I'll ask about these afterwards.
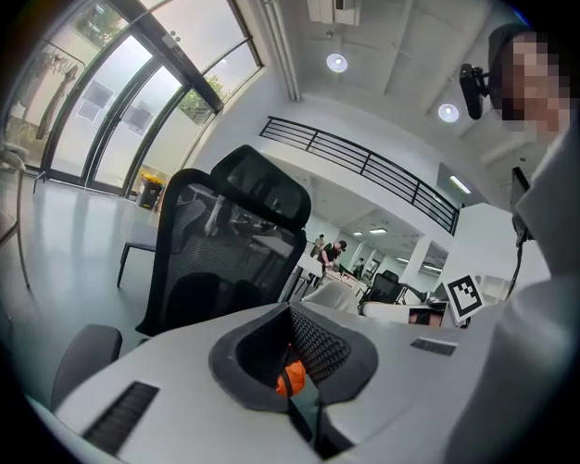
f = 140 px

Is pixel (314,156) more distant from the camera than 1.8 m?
yes
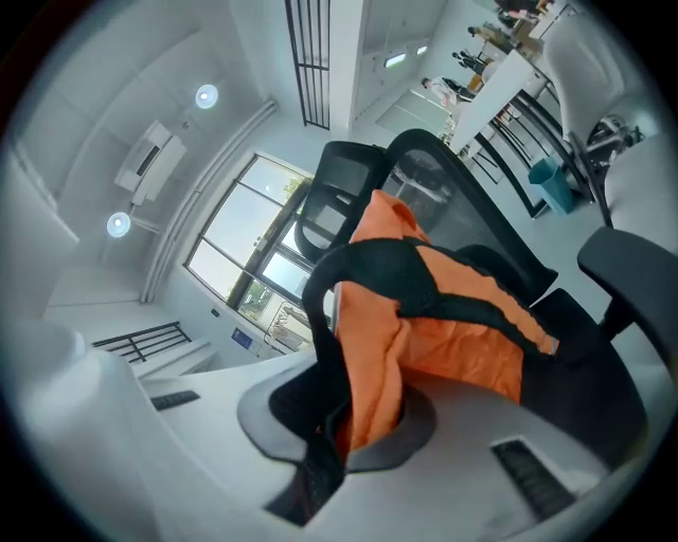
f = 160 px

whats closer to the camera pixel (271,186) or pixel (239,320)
pixel (239,320)
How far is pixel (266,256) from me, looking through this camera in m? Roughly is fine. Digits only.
3.4
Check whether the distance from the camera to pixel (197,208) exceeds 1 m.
yes
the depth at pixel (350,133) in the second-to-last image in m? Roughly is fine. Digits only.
3.2
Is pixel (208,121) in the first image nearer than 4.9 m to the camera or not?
yes
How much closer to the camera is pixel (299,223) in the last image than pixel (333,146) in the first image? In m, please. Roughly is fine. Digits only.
2.8
